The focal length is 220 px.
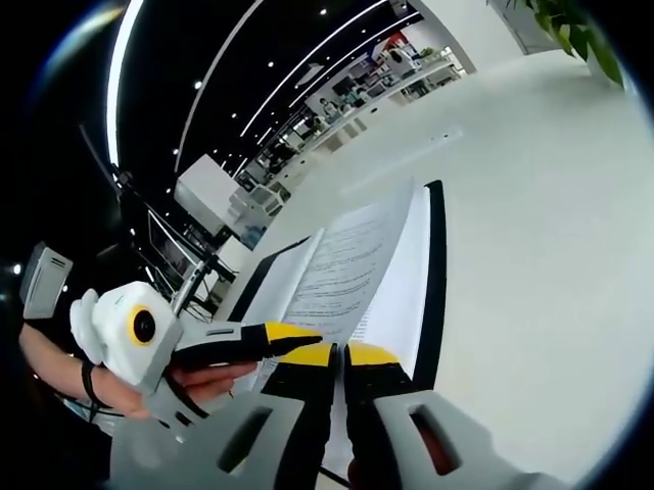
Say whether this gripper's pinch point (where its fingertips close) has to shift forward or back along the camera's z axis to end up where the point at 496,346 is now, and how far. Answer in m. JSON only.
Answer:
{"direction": "back", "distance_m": 0.033}

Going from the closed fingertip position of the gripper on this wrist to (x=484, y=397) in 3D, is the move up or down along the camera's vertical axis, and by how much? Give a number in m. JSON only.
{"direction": "down", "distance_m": 0.021}

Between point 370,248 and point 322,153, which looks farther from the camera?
point 322,153

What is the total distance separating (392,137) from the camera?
520mm

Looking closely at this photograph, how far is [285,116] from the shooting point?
189.93 inches

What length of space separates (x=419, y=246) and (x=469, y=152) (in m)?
0.17

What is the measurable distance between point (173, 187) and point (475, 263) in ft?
17.87

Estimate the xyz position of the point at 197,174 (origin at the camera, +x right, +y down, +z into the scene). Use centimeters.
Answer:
(-304.4, -167.2, 384.7)

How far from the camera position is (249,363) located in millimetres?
172

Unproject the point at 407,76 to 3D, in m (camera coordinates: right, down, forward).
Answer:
(1.379, -3.351, 2.983)

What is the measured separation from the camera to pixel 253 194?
3.31 meters

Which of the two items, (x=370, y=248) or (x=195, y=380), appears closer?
(x=195, y=380)

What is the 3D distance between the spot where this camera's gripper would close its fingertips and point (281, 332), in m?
0.07

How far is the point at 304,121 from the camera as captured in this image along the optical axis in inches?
193.89

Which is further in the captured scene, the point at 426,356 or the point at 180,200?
the point at 180,200

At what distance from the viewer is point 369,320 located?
172mm

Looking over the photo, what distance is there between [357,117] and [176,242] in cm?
216.7

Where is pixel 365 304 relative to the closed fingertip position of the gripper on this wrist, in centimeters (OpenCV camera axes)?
(2.3, -1.2, 6.3)

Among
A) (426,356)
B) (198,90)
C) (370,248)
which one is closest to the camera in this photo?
(426,356)

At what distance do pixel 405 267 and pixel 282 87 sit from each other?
20.189 ft

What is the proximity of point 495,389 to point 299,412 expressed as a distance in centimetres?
10.6

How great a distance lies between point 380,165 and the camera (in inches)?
16.69

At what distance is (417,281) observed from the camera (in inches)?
6.55

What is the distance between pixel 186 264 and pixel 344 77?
226.31 inches

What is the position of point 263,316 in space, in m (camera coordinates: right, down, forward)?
(-0.117, 0.108, 0.322)

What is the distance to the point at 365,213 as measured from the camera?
30.7cm

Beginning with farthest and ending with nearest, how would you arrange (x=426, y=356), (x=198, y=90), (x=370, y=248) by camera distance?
1. (x=198, y=90)
2. (x=370, y=248)
3. (x=426, y=356)
